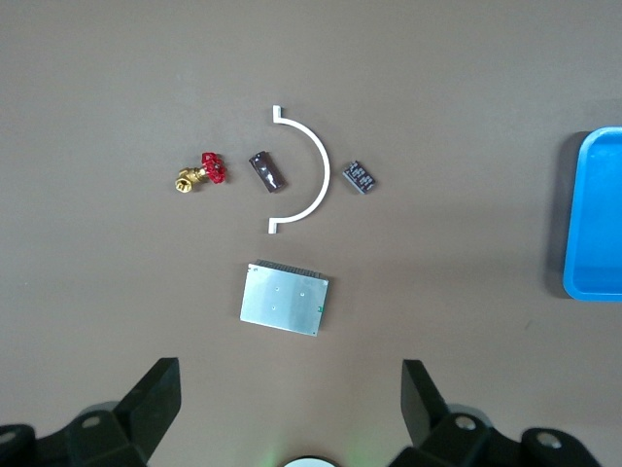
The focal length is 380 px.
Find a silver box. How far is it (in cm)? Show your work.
Location: (284, 296)
Opposite edges: (245, 289), (323, 305)
Span in the image = √((323 - 245)² + (305 - 289)²) = 80 px
Real span ≈ 12.8 cm
Depth = focal length · real span / span in the image = 380 · 12.8 / 80 = 60.8 cm
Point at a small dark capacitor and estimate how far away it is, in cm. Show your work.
Location: (262, 162)
Opposite edges: (256, 154), (278, 189)
Span in the image = √((278 - 256)² + (189 - 154)²) = 41 px
Real span ≈ 6.4 cm
Depth = focal length · real span / span in the image = 380 · 6.4 / 41 = 59.3 cm
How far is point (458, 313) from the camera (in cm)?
63.3
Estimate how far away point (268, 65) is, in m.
0.578
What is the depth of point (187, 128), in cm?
60.4
